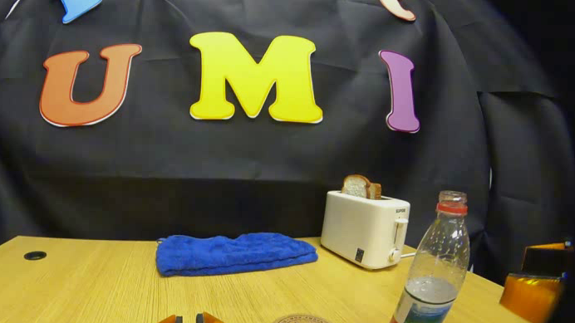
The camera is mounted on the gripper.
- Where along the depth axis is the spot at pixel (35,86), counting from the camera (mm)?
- Close to 507 mm.
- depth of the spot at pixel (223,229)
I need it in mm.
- 639 mm or so.
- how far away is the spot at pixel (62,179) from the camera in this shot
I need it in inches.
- About 19.8 in.
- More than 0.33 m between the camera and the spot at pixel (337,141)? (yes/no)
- Yes.
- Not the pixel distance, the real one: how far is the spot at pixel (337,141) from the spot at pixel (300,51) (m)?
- Best guess: 0.313 m.
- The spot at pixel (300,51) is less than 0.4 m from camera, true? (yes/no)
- No.
